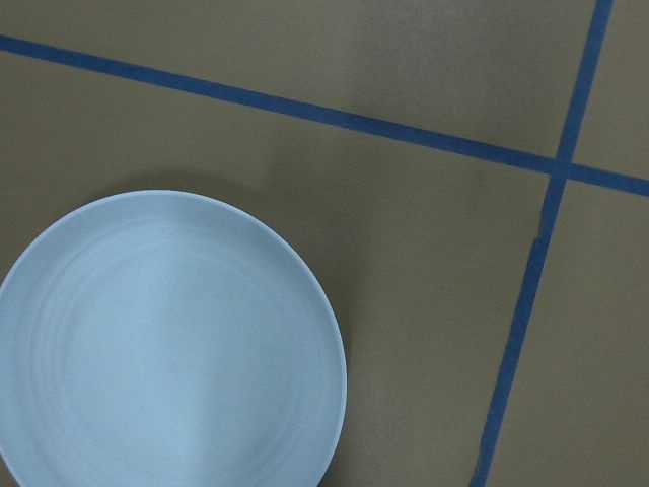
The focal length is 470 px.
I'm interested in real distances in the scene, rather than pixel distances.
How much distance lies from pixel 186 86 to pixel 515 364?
274 millimetres

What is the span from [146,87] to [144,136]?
31 millimetres

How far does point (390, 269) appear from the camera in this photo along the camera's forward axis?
0.979ft

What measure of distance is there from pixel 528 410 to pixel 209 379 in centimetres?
20.4

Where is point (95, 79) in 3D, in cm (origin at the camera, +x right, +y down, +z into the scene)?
(-15.0, -10.6, 30.6)

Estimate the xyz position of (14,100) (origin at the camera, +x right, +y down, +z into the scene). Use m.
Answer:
(-0.207, -0.094, 0.310)

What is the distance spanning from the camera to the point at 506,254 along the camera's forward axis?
29.3 centimetres

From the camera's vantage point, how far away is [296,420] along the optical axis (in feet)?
0.966

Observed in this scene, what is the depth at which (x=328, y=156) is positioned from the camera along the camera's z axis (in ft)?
0.977

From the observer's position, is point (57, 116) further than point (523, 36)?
Yes

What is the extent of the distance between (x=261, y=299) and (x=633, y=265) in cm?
23.1

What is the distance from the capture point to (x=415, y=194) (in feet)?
0.968

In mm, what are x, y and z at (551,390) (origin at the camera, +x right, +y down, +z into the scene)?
(142, 93, 294)

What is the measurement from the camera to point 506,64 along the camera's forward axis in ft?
0.945

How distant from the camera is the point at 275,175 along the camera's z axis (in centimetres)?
30.1

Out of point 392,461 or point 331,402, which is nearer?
point 331,402

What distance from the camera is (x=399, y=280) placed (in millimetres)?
298

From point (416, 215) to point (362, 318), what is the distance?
2.91 inches

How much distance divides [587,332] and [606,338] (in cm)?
1.2

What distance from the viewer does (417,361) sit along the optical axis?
300mm
